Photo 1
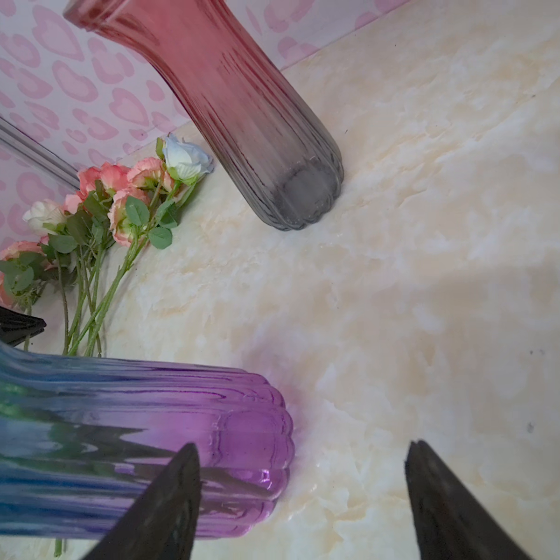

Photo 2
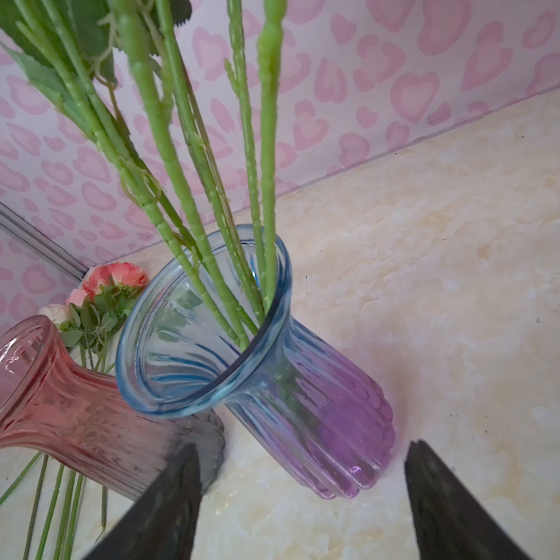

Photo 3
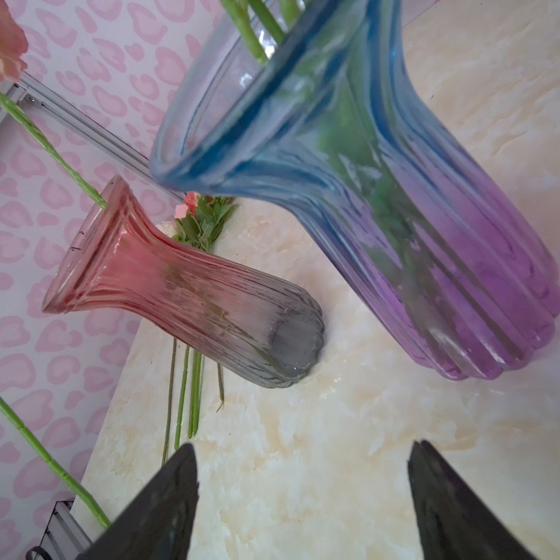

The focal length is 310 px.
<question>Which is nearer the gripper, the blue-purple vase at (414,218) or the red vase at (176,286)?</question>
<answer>blue-purple vase</answer>
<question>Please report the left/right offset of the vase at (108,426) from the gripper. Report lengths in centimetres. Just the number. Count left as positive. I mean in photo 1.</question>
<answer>8.6</answer>
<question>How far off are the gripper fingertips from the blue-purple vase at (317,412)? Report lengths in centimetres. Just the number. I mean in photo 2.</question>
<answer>10.3</answer>
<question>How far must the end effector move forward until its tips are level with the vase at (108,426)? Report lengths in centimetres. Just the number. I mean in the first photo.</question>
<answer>3.8</answer>
